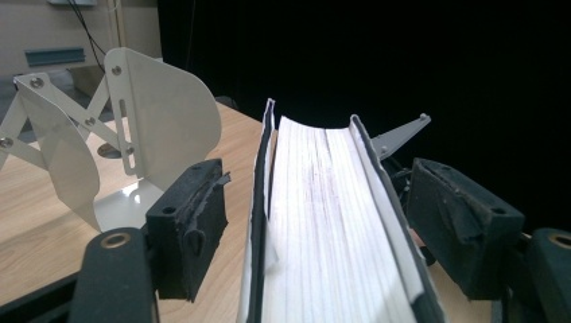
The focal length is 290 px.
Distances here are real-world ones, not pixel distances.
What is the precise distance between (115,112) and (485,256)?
35.3cm

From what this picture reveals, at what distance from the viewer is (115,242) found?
0.06 meters

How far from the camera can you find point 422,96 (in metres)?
0.82

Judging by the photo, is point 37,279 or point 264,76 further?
point 264,76

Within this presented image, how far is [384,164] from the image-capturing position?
0.932ft

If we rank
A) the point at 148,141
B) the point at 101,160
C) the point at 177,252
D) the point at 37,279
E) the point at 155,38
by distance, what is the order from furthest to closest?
1. the point at 155,38
2. the point at 101,160
3. the point at 148,141
4. the point at 37,279
5. the point at 177,252

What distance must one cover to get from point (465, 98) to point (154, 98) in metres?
0.74

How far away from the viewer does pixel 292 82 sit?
125.6 cm

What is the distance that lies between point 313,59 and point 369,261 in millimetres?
1117

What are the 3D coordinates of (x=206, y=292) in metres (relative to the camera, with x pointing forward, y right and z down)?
(0.283, -0.076, 0.129)

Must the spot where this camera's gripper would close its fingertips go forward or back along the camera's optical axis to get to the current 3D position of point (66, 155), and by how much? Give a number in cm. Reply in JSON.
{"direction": "forward", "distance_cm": 13.3}

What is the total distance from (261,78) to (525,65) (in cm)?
104.6

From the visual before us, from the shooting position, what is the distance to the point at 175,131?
31.0 cm

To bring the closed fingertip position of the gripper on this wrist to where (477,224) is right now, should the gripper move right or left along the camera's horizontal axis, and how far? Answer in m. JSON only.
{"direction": "right", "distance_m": 0.036}

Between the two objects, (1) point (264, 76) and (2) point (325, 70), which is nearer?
(2) point (325, 70)

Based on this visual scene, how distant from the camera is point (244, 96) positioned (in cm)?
160.8

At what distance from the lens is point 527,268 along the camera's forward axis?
60 millimetres

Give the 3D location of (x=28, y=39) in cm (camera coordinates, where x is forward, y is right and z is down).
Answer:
(116.8, -103.0, -49.0)

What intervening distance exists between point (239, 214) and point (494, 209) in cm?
33.2

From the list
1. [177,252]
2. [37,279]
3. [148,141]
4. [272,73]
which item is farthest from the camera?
[272,73]

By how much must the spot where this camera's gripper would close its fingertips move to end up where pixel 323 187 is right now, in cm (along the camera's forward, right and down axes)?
(0.2, 0.5, 0.4)

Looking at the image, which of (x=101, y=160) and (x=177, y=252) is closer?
(x=177, y=252)

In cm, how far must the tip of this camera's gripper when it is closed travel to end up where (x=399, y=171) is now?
20.7

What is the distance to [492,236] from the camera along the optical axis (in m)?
0.07

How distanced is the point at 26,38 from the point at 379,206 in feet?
5.18

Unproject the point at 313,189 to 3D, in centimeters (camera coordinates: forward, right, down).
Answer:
(11.3, 1.1, 1.1)

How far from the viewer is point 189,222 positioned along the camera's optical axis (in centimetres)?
7.2
